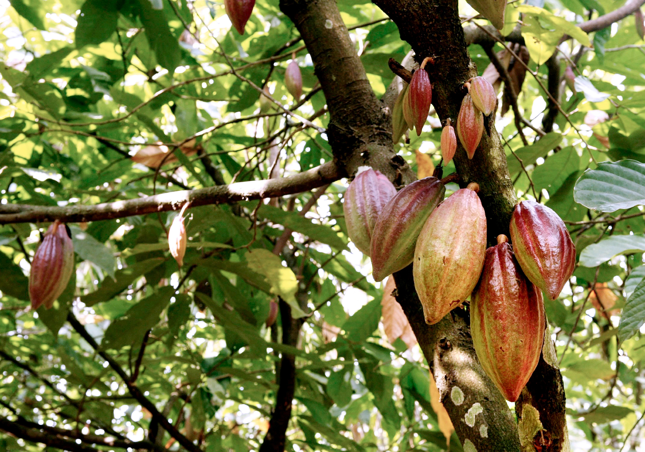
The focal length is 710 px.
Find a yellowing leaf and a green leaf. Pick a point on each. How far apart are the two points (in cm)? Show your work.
Yellowing leaf: pixel (440, 410), depth ≈ 128.3 cm
Green leaf: pixel (302, 226), depth ≈ 136.8 cm
Offset across the image ≈ 41.7 cm
Depth offset = 136.8 − 128.3 = 8.5 cm
Straight-line distance = √(offset across the image² + depth offset²) = √(41.7² + 8.5²) = 42.6 cm
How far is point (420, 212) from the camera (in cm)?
79.4
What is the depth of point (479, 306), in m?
0.720
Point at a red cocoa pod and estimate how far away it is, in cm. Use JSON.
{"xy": [506, 321], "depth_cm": 70.1}
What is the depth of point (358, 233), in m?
0.996
